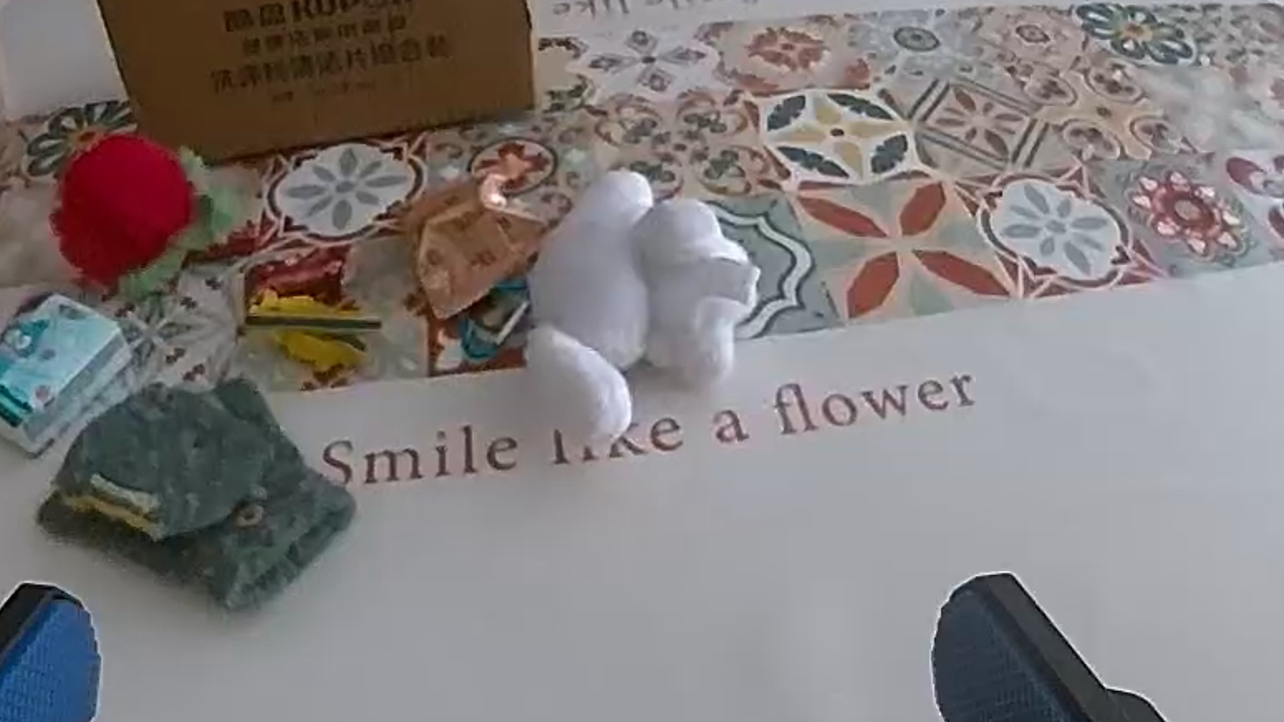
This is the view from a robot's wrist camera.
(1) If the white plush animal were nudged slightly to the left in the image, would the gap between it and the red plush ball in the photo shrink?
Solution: Yes
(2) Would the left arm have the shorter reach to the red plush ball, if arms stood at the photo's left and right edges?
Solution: Yes
